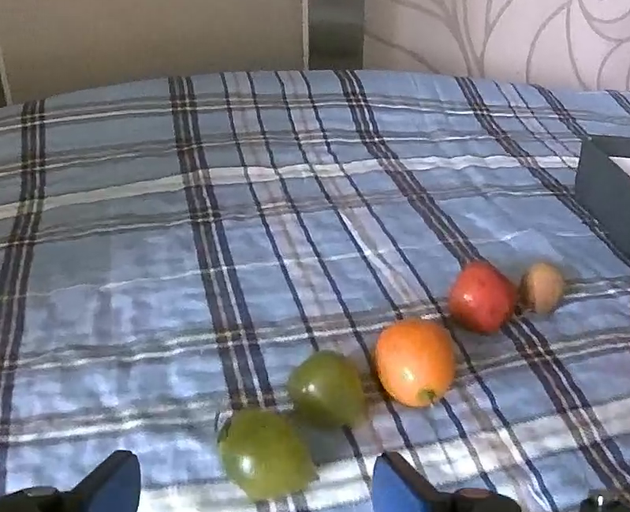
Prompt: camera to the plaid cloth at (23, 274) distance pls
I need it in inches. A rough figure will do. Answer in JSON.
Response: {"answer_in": 11}

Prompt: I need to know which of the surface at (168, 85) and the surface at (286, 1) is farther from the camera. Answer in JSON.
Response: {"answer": "surface at (286, 1)"}

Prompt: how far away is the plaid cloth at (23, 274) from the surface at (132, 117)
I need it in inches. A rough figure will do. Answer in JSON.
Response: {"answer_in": 6}

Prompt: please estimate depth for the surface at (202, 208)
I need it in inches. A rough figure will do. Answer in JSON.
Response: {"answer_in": 13}

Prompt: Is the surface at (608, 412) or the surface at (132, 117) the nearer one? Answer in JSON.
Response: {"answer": "surface at (608, 412)"}

